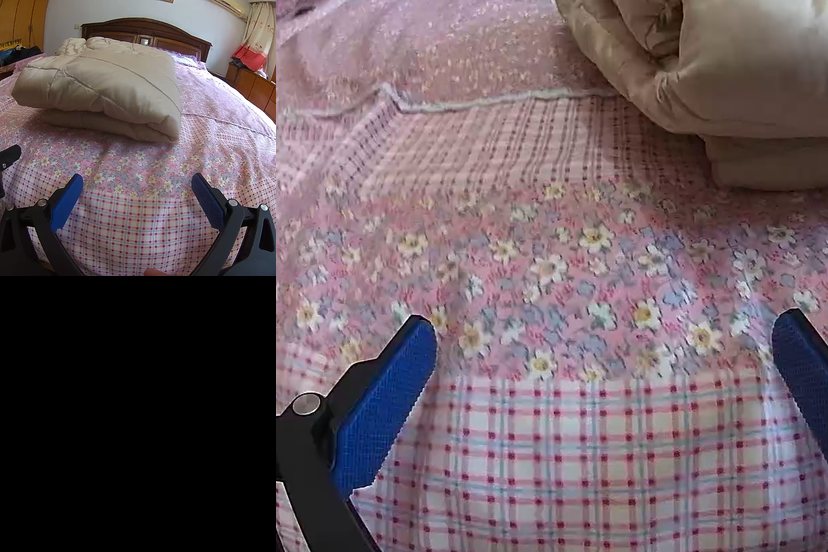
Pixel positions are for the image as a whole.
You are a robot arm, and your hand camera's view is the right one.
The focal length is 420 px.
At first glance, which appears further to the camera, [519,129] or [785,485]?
[519,129]

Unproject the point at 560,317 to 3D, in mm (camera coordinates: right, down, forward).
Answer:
(2, 14, 139)

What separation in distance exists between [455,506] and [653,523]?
0.183 ft

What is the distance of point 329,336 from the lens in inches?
5.56

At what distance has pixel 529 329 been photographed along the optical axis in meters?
0.138

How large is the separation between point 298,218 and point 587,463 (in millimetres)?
169

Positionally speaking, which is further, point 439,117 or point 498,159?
point 439,117

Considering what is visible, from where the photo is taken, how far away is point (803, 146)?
0.141 m

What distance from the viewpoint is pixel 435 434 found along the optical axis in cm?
12.0

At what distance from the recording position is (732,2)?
85mm

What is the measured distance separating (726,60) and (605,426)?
0.357 feet

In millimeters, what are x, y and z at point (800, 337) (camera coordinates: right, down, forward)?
(61, 18, 89)

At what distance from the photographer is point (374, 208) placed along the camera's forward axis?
0.179 metres

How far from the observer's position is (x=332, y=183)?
0.597 feet

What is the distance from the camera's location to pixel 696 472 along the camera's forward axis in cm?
10.4

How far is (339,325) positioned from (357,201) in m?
0.067

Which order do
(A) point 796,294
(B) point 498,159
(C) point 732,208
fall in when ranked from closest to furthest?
(A) point 796,294 → (C) point 732,208 → (B) point 498,159
